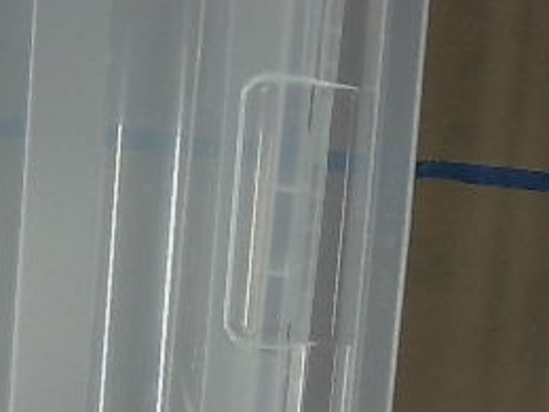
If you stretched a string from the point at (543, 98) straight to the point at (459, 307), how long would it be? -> 11.3 centimetres
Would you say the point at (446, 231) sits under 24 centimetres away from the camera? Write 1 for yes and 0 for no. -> 0
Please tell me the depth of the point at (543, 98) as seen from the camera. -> 48.9 centimetres
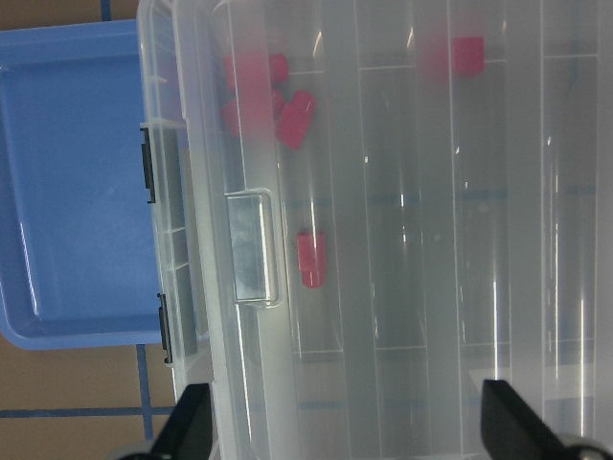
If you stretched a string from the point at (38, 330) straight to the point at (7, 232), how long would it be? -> 11.0 centimetres
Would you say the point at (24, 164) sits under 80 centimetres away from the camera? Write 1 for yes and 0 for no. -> 1
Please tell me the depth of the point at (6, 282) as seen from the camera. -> 47.1 centimetres
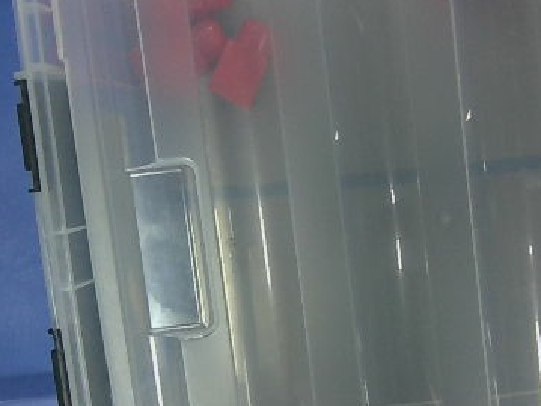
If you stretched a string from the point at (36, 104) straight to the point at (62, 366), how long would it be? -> 11.3 centimetres
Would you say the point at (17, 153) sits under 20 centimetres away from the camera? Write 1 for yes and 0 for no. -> 0
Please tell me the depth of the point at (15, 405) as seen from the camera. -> 49.1 centimetres
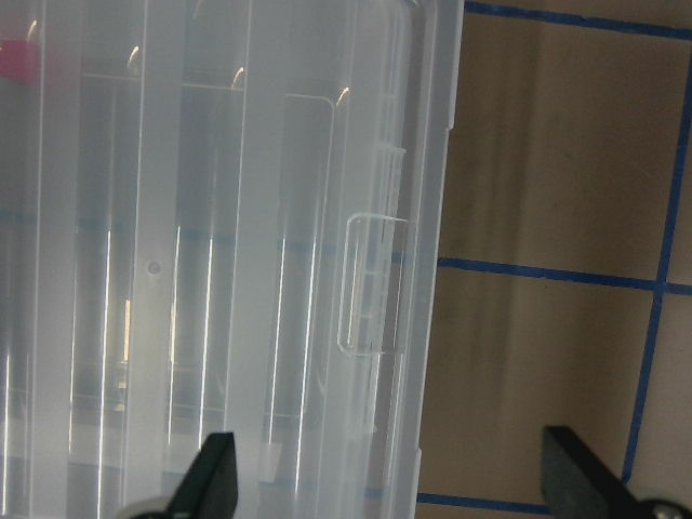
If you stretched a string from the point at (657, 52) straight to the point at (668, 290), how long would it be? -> 22.7 centimetres
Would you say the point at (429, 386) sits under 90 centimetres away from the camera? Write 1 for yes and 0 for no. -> 1
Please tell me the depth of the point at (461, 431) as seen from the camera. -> 50.3 centimetres
